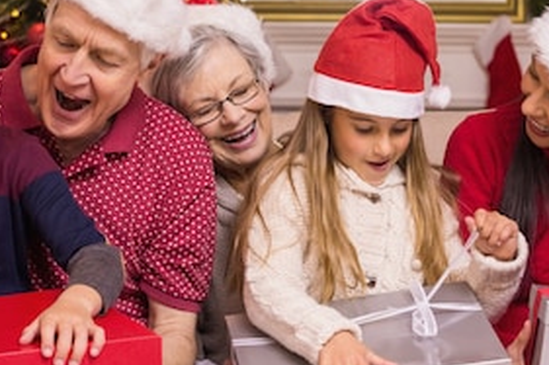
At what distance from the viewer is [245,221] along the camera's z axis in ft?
7.34

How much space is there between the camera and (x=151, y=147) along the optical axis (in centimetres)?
221

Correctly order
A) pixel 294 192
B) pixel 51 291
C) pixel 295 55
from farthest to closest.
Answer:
pixel 295 55, pixel 294 192, pixel 51 291

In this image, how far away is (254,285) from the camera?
2.13 metres

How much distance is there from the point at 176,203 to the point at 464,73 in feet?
11.0

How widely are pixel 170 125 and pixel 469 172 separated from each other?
545 millimetres

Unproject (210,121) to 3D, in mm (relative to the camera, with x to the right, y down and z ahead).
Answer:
(-114, -107, 2444)

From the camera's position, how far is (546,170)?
7.71 ft

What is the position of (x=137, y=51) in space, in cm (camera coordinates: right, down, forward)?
(-22, -21, 219)

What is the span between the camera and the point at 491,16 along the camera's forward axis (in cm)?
536

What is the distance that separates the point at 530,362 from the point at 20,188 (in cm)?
82

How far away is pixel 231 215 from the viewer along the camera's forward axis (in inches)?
94.8

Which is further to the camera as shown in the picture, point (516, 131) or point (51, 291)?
point (516, 131)

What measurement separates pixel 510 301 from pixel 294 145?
0.45 m

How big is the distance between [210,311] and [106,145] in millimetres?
386

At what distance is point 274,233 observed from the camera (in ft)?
7.21

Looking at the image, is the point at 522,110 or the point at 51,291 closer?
the point at 51,291

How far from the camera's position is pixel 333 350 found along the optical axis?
198cm

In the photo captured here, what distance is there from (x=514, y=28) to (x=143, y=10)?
330cm

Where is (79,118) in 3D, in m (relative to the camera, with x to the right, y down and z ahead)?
(-0.30, -0.10, 2.13)

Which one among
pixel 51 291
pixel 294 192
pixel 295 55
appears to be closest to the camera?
pixel 51 291

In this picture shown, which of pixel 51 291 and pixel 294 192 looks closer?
pixel 51 291

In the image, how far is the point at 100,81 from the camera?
6.96 feet
